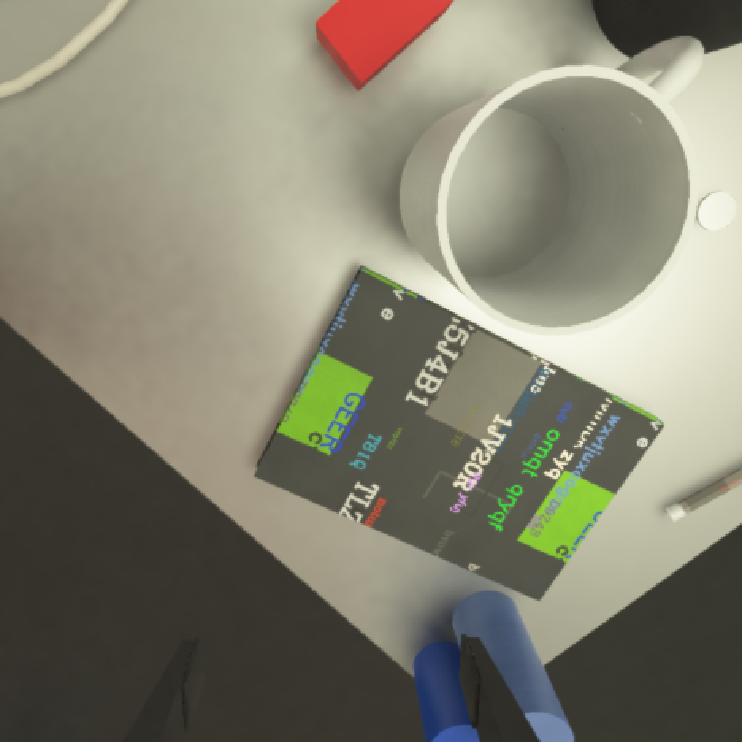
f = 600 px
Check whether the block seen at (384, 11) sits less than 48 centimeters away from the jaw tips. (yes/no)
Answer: Yes.
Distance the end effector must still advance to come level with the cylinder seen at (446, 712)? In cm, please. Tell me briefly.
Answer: 13.4 centimeters or so.
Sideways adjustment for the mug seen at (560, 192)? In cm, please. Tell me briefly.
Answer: Should be 11.3 centimeters to the right.
